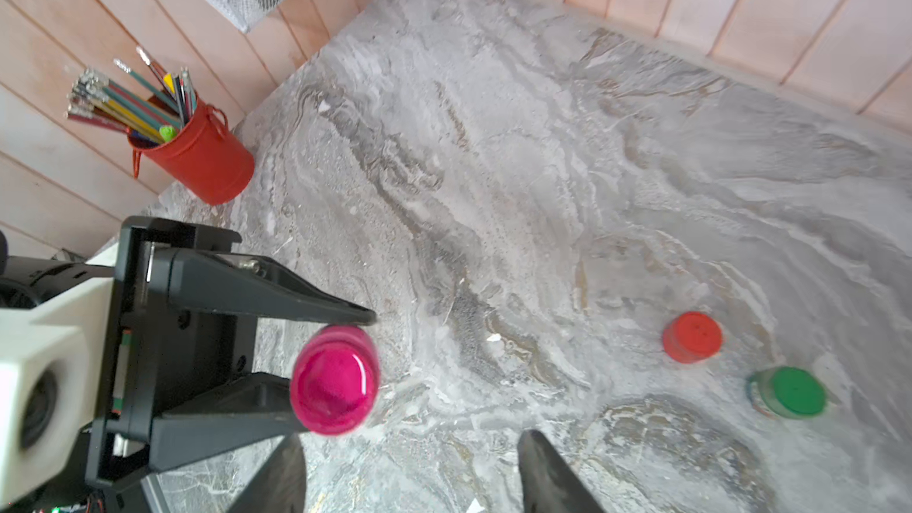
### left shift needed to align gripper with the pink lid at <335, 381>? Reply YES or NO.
YES.

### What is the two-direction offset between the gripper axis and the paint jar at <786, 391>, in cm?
Right: 26.1 cm and down: 12.9 cm.

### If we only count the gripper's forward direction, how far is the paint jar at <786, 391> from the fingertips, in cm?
14.0 cm.

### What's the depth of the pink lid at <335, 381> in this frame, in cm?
15.4 cm.

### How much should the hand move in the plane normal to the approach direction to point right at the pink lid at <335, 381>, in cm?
Left: 3.3 cm and down: 3.0 cm.

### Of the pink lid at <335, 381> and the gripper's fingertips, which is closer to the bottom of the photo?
The gripper's fingertips.

